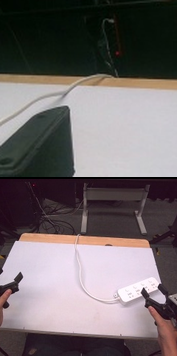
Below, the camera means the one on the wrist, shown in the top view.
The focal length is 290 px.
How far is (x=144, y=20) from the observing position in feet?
6.919

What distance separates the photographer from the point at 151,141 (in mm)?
347

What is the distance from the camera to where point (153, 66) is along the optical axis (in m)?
2.176

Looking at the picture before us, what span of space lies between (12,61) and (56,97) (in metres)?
1.062

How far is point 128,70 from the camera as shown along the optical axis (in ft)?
7.615

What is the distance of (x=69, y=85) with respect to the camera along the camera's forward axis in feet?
2.014

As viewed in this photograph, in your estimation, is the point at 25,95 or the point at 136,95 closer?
the point at 136,95

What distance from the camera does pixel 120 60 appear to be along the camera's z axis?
7.563 ft

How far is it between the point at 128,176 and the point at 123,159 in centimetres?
3.3

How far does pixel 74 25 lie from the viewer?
5.694ft

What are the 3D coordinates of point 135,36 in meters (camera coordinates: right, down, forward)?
(0.364, -0.400, 2.196)

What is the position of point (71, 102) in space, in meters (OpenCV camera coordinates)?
(-0.026, 0.025, 0.519)

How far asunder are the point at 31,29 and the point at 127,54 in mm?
845

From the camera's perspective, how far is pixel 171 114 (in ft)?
1.329

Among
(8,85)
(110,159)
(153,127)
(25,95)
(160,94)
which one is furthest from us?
(8,85)

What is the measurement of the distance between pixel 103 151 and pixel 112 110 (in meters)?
0.115

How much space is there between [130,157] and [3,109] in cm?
30.0

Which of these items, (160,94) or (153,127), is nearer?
(153,127)

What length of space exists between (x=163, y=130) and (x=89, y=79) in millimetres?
303

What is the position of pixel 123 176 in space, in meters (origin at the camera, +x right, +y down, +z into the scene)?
(0.037, 0.092, 0.296)

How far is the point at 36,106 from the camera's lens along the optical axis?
530mm

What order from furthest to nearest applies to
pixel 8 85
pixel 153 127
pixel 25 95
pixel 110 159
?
pixel 8 85 → pixel 25 95 → pixel 153 127 → pixel 110 159
